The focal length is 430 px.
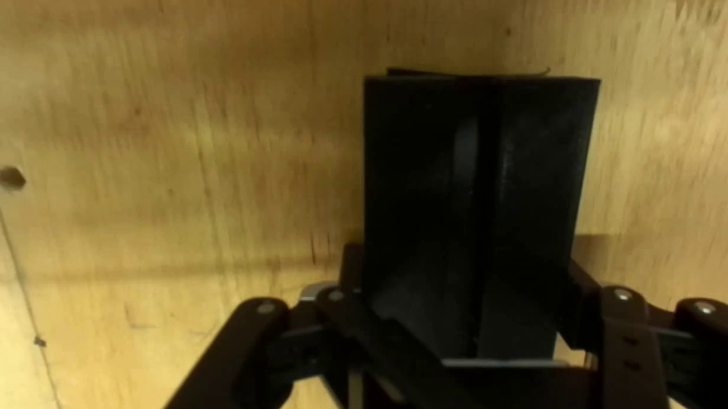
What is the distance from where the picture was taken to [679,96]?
143 mm

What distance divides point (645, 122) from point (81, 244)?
20.9 centimetres

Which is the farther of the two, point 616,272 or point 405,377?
point 616,272

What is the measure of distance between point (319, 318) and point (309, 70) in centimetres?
8.0

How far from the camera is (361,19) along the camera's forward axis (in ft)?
0.45

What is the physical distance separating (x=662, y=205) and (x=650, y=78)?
0.152 ft

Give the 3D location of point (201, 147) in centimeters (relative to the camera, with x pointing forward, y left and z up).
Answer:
(15.3, 5.7, 2.0)

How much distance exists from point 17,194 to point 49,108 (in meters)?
0.04

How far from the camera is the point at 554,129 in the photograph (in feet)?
0.40

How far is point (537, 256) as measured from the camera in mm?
133

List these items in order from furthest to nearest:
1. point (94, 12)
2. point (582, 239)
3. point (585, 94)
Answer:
point (582, 239) → point (94, 12) → point (585, 94)

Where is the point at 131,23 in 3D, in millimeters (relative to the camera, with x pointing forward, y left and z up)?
(141, 74, 58)

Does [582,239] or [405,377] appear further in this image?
[582,239]

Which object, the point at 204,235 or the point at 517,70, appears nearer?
the point at 517,70

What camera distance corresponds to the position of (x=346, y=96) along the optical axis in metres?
0.15

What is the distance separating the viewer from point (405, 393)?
7.9 cm

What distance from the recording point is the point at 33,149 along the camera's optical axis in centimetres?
15.5

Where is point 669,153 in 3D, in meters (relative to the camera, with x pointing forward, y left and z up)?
(0.149, -0.106, 0.018)

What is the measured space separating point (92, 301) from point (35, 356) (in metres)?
0.04

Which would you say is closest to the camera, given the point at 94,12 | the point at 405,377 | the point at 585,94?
the point at 405,377

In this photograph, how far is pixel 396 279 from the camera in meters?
0.14

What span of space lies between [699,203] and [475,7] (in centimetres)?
10.7

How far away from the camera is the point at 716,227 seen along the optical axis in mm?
158
